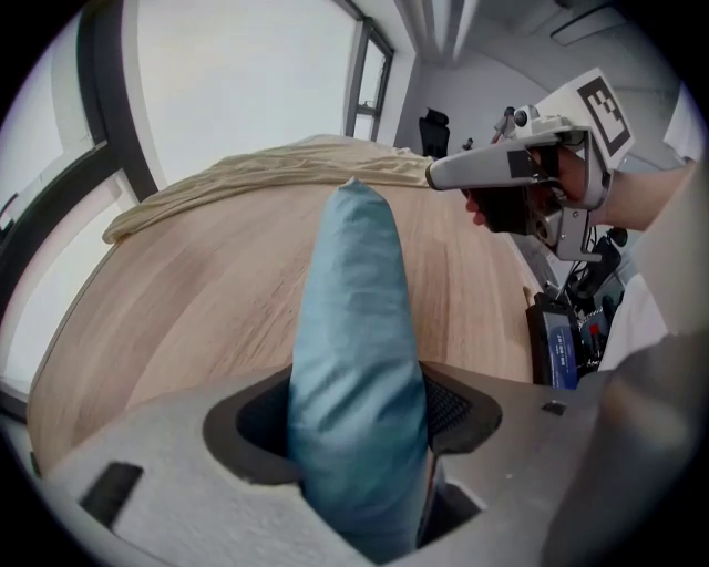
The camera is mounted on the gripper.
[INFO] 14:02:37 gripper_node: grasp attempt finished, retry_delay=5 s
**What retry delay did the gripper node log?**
5 s

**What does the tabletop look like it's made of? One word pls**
Wood

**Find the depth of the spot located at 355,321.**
9.5 centimetres

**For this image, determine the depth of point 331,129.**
117.7 centimetres

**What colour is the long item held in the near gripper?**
Light blue, slightly teal

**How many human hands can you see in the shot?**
There is one hand in view.

